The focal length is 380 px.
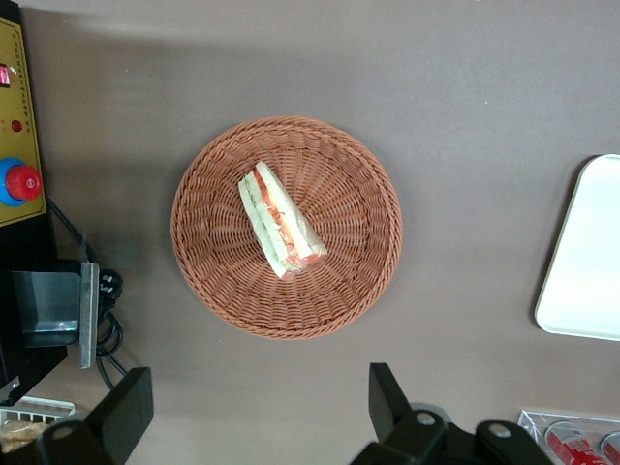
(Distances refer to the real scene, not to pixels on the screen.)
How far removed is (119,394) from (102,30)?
504mm

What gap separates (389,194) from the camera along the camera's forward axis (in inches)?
18.01

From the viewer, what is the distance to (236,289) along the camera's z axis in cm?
53.6

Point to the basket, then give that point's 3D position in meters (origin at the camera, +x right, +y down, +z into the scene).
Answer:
(195, 251), at (-0.157, 0.019, 0.502)

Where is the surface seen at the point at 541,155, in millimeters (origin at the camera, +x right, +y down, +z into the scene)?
(306, -110, 500)

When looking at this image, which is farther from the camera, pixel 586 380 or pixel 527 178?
pixel 586 380

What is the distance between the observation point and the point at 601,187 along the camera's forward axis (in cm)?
51.1

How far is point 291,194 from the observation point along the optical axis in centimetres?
50.0

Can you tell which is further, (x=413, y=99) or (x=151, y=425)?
(x=151, y=425)

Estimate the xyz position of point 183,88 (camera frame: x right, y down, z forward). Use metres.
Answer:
(-0.166, -0.192, 0.481)

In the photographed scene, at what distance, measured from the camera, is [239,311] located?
0.521 metres

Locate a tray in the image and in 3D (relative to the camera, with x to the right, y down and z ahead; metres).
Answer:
(585, 261), at (0.394, 0.034, 0.539)

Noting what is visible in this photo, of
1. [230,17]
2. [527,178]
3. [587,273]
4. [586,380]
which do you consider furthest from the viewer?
[586,380]

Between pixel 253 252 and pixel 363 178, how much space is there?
18.3cm

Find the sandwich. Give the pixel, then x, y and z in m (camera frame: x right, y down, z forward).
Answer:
(282, 221), at (-0.034, -0.018, 0.427)

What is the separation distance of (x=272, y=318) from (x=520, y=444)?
17.83 inches

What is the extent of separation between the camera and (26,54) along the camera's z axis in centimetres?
47.2

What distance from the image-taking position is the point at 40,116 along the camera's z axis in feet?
1.617

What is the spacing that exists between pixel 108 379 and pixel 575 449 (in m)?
0.739

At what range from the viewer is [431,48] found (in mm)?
466
